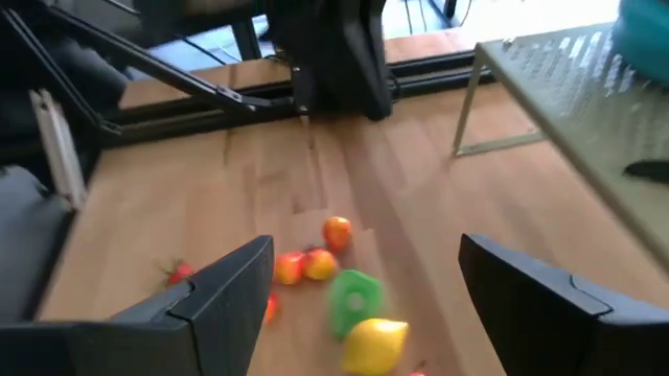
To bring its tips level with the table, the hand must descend 9.2 inches.
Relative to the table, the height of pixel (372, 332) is 1.5 inches.
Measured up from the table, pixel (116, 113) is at 0.9 inches.
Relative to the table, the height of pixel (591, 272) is 0.0 inches.
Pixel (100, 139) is 0.8 inches above the table.
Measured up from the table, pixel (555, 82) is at 6.0 inches.
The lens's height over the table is 13.0 inches.
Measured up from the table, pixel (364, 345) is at 1.5 inches.
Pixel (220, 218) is 0.0 inches above the table.
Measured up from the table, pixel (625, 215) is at 5.8 inches.
